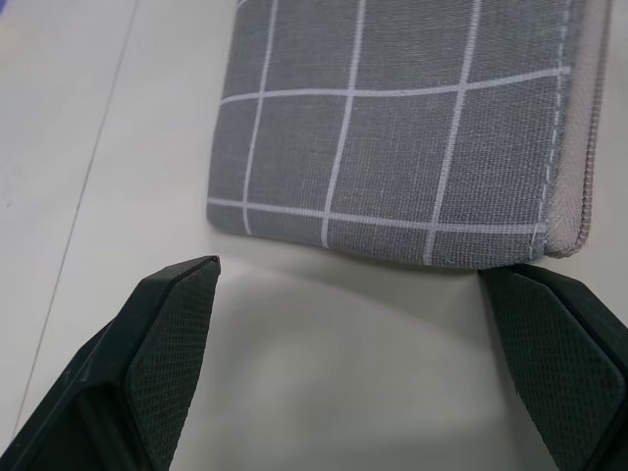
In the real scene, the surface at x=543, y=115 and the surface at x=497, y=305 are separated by 4.3 centimetres, point to point.
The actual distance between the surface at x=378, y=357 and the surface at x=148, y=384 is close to 5.7 centimetres.
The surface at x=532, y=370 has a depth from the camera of 7.5 centimetres.
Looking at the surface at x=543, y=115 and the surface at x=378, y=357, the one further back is the surface at x=378, y=357.
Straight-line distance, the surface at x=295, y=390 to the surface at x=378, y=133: 7.3 centimetres.
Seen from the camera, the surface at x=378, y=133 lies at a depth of 10.1 centimetres.
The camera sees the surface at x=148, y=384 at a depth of 6.4 centimetres.
